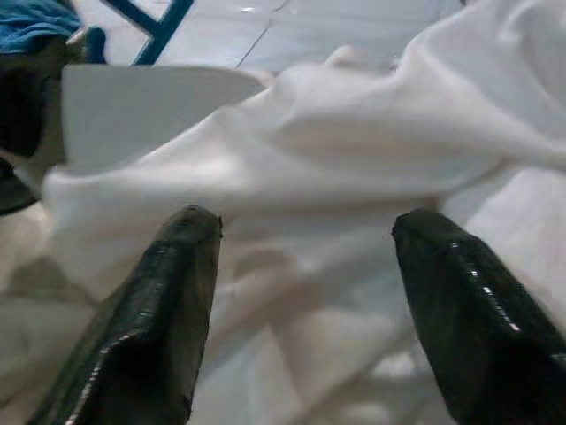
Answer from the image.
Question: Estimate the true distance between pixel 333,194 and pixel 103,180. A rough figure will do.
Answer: It's about 7 centimeters.

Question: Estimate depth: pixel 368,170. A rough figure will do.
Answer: Pixel 368,170 sits about 11 centimeters away.

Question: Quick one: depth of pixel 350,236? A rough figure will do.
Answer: It's about 12 centimeters away.

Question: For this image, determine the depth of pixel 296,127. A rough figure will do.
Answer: It's roughly 11 centimeters from the lens.

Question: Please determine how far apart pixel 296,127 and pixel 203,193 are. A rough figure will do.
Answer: It comes to 3 centimeters.

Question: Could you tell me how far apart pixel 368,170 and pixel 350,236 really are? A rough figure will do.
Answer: I get 2 centimeters.

